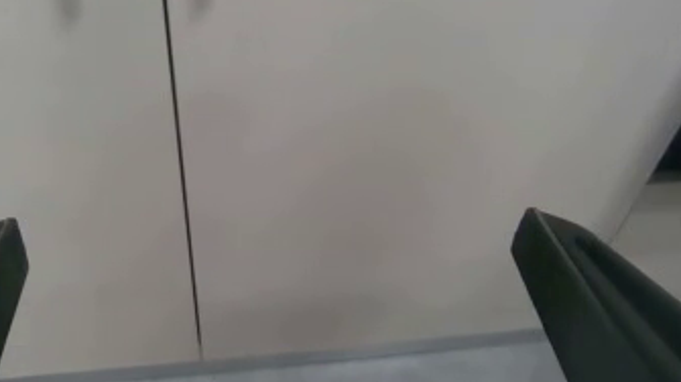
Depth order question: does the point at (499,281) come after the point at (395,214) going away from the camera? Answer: Yep
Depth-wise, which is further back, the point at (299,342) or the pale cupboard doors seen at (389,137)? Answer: point at (299,342)
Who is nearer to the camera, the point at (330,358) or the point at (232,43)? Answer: point at (232,43)
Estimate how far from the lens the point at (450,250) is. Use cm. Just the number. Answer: 61.6
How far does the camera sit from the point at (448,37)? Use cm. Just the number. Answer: 45.0
